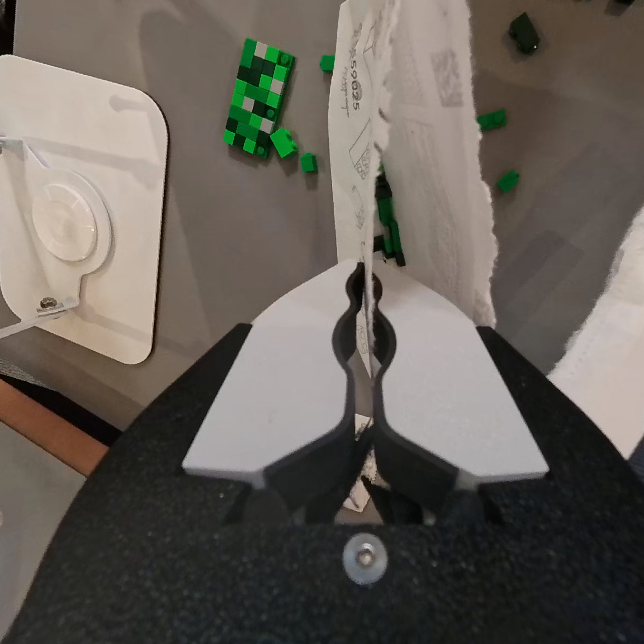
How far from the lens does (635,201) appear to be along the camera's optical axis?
189 mm

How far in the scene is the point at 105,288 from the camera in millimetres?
348

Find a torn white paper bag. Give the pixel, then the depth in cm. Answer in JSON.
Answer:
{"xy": [428, 112], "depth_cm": 7.6}

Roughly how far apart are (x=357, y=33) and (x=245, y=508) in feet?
0.469

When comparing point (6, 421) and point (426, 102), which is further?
point (6, 421)

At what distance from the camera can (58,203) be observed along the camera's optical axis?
12.69 inches

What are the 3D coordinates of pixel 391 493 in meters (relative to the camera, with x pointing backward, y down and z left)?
(-0.301, 0.130, -0.056)

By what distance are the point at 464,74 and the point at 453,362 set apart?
0.064m

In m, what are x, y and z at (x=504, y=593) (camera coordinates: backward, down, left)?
(-0.047, 0.033, -0.023)

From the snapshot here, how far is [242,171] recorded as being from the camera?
26.9 centimetres

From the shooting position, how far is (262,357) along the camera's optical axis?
0.089 metres

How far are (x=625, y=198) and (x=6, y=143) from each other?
1.420 ft

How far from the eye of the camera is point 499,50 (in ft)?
0.620

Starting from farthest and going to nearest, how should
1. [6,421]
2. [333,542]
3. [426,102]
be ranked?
[6,421]
[426,102]
[333,542]

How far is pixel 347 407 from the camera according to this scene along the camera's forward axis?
76mm

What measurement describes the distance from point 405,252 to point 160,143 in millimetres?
233

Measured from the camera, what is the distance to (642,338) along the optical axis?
0.395 feet

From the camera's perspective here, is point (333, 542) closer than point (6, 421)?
Yes
